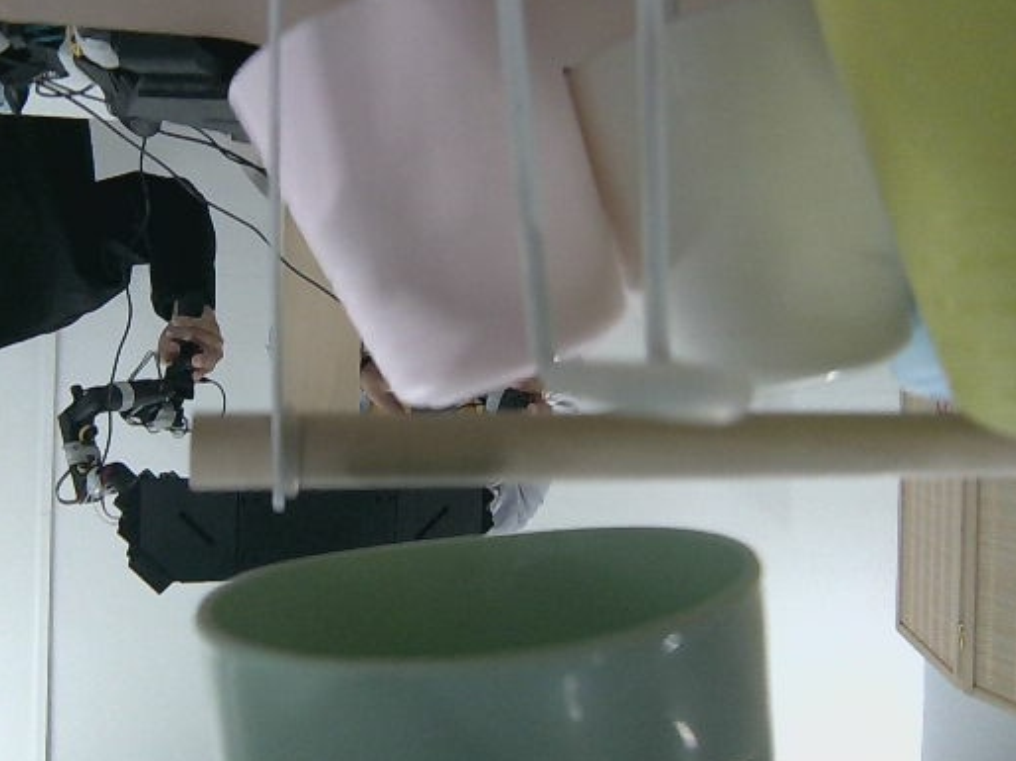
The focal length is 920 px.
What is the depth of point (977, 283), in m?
0.157
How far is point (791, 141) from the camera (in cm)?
18.0
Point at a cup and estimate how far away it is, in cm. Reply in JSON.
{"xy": [566, 663], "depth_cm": 11.0}
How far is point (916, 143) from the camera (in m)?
0.158
